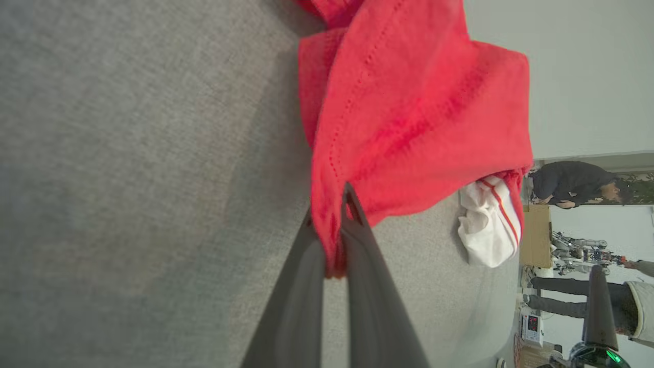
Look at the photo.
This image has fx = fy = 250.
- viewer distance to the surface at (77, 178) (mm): 74
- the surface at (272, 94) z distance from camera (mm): 117
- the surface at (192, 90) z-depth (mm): 94
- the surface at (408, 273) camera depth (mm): 205
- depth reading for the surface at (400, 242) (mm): 194
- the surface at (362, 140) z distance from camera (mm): 127
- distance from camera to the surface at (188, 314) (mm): 99
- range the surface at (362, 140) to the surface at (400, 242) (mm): 104
